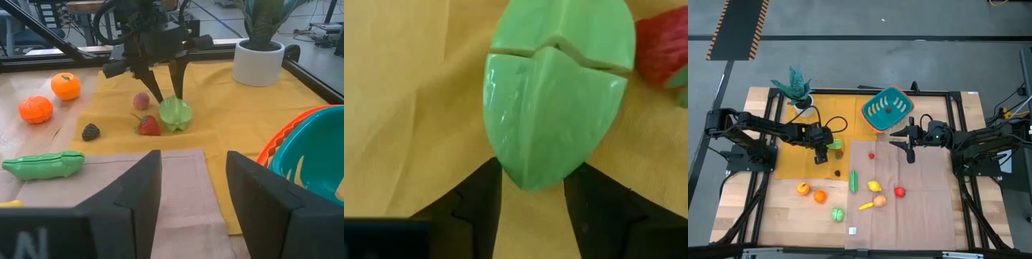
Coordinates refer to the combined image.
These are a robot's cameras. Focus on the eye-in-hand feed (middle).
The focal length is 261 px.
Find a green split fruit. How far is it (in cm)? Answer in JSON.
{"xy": [557, 86], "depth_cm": 7.9}
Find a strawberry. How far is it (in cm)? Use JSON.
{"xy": [677, 42], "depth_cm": 9.0}
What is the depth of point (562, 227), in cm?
11.2
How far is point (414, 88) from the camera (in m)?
0.126
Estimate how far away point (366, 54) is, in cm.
13.2
